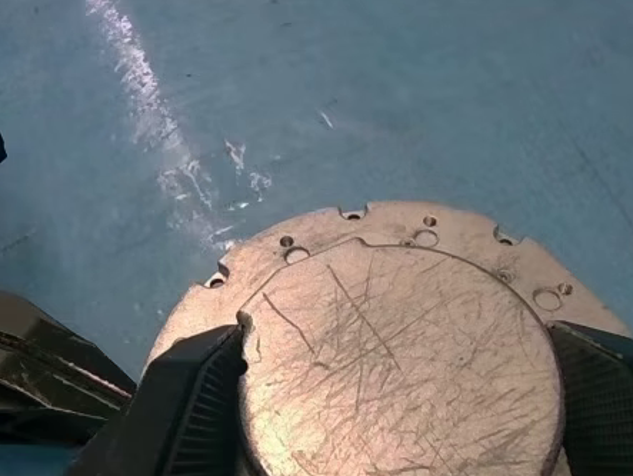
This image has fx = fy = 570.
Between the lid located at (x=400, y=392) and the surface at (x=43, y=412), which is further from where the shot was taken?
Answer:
My answer is the surface at (x=43, y=412).
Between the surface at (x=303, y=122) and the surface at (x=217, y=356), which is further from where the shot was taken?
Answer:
My answer is the surface at (x=303, y=122).
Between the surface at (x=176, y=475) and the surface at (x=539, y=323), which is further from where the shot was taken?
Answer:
My answer is the surface at (x=539, y=323).
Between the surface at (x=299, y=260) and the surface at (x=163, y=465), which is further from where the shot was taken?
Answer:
My answer is the surface at (x=299, y=260).
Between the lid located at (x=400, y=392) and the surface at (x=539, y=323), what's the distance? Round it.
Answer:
About 1 inch.
